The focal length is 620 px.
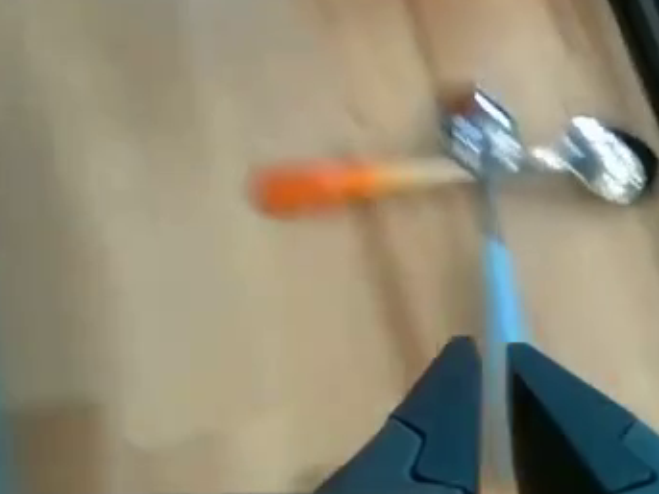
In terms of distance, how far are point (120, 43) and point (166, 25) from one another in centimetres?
1.8

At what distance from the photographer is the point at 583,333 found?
226 millimetres

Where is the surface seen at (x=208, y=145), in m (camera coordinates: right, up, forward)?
(-0.044, 0.038, 0.248)

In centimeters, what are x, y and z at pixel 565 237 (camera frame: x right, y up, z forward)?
(9.4, 0.4, 23.7)

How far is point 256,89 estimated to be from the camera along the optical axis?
254 mm

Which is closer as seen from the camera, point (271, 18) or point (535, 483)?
point (535, 483)

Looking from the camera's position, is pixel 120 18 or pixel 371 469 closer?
pixel 371 469

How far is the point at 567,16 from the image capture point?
0.265 meters

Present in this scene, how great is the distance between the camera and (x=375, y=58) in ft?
0.849

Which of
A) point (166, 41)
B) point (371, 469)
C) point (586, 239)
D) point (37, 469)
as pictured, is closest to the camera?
point (371, 469)

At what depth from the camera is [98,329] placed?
0.750 ft

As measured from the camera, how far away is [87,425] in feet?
0.721

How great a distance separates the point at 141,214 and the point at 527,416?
187mm

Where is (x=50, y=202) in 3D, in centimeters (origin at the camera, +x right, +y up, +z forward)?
(-9.6, 1.5, 24.1)

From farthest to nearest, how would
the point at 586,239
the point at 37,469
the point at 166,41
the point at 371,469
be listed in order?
the point at 166,41 → the point at 586,239 → the point at 37,469 → the point at 371,469

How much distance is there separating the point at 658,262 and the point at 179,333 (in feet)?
0.606

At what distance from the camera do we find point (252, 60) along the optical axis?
0.846 ft

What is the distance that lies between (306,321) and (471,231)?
0.235 ft

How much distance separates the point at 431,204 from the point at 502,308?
0.049 metres

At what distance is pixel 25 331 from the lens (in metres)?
0.229

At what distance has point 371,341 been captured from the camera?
22.7 cm

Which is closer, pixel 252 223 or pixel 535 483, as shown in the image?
pixel 535 483

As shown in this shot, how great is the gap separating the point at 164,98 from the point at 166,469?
0.442ft
